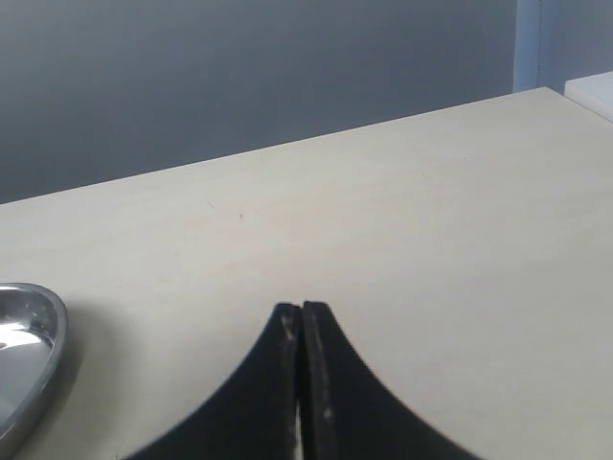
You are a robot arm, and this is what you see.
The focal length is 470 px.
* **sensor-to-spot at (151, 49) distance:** 33.5 inches.
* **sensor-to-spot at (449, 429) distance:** 10.6 inches.
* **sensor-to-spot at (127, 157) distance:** 38.5 inches.
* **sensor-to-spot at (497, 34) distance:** 36.0 inches.
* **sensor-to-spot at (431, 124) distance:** 23.5 inches.
